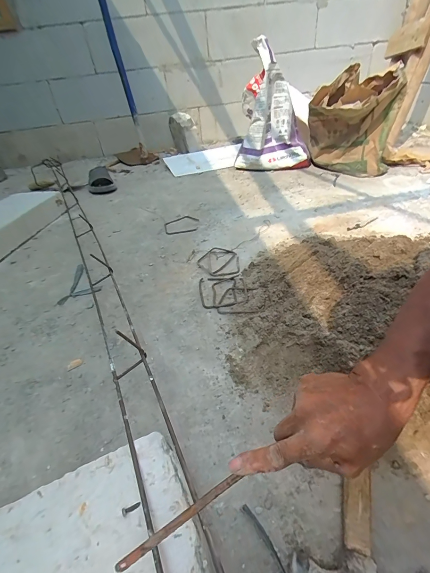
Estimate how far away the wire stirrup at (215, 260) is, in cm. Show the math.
Edge pixels: (196, 262), (239, 262)
Actual size ≈ 10.9 cm
Size in the image = 239 - 196 = 43 px
Focal length ≈ 290 px
Depth = focal length × actual size / size in the image = 290 × 10.9 / 43 = 73.5 cm
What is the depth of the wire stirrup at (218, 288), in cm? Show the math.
Edge pixels: (198, 293), (248, 293)
Actual size ≈ 11.0 cm
Size in the image = 248 - 198 = 50 px
Depth = focal length × actual size / size in the image = 290 × 11.0 / 50 = 63.8 cm
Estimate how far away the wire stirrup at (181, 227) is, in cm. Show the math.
Edge pixels: (164, 228), (199, 221)
Actual size ≈ 11.3 cm
Size in the image = √((199 - 164)² + (228 - 221)²) = 36 px
Depth = focal length × actual size / size in the image = 290 × 11.3 / 36 = 91.0 cm
